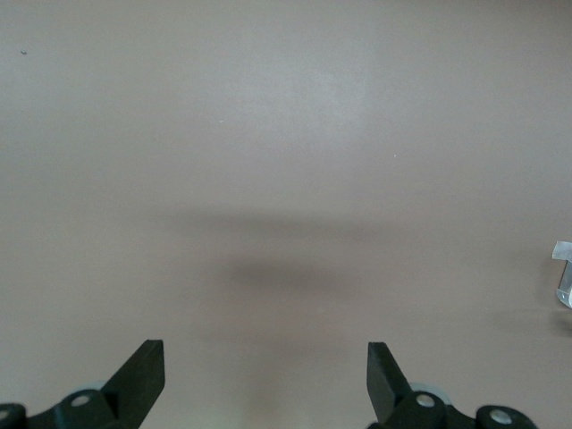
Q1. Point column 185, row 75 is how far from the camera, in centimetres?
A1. 52.2

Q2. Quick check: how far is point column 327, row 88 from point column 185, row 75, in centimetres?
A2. 21.6

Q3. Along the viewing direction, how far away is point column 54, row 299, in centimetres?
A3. 60.5

